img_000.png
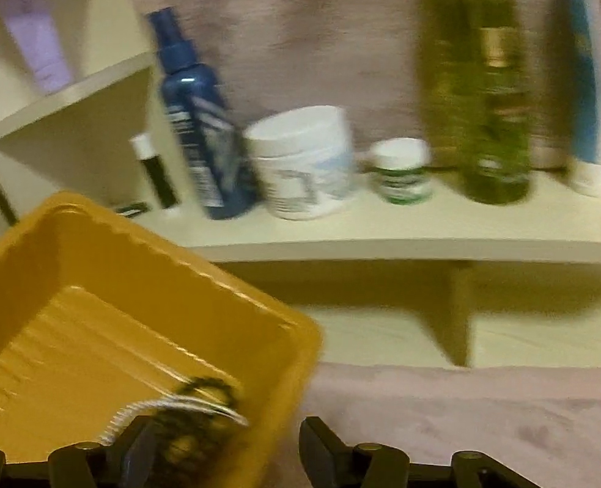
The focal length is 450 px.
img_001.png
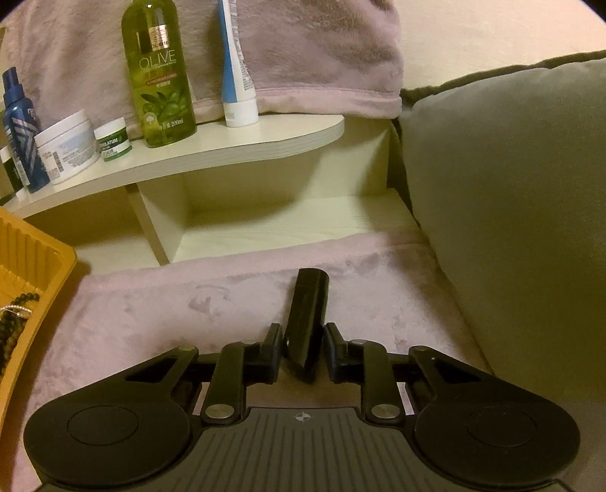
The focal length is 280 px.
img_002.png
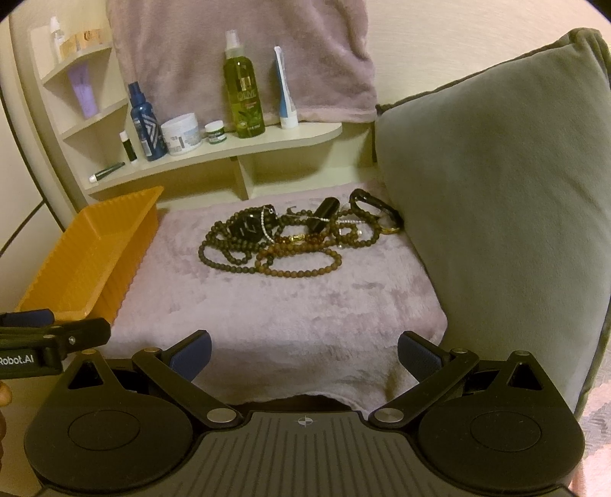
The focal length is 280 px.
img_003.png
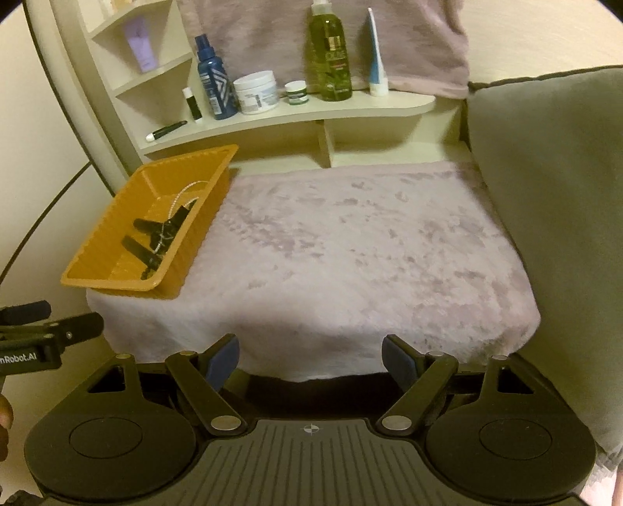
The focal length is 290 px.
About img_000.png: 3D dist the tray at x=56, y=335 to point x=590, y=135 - 37 centimeters.
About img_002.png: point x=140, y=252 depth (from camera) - 38 centimeters.
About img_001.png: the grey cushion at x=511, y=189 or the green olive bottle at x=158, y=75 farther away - The green olive bottle.
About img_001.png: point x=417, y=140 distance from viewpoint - 20 centimeters.
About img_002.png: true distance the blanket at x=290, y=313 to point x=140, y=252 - 26 centimeters.
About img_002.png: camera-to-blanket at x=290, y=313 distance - 29 centimeters.
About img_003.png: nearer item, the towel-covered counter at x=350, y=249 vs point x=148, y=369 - Point x=148, y=369.
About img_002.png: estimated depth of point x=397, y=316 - 27 centimeters.
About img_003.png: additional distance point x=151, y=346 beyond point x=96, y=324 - 20 centimeters.
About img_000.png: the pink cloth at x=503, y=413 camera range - 24 centimeters.
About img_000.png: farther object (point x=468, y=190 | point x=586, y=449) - Point x=468, y=190.
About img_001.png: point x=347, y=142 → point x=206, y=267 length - 18 centimeters.
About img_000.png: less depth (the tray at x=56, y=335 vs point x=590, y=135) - Point x=590, y=135.
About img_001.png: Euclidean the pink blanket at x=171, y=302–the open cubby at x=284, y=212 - 15 centimeters.
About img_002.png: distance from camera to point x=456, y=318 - 25 centimeters.
